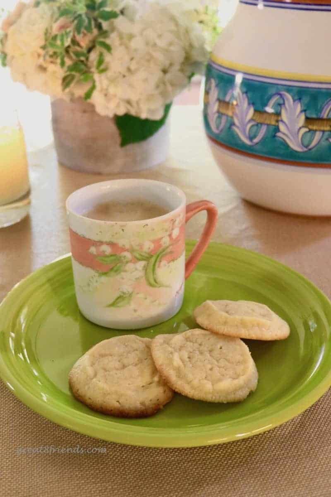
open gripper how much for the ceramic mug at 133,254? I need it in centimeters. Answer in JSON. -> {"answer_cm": 8.8}
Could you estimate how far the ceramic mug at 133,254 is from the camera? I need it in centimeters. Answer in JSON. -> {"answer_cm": 51.3}
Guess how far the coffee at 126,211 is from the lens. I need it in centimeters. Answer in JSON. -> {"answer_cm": 56.5}
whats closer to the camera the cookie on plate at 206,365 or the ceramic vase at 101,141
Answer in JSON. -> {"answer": "cookie on plate"}
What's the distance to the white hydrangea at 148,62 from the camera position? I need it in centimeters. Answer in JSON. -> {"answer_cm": 73.1}
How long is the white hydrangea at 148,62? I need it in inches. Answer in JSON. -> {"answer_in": 4.8}
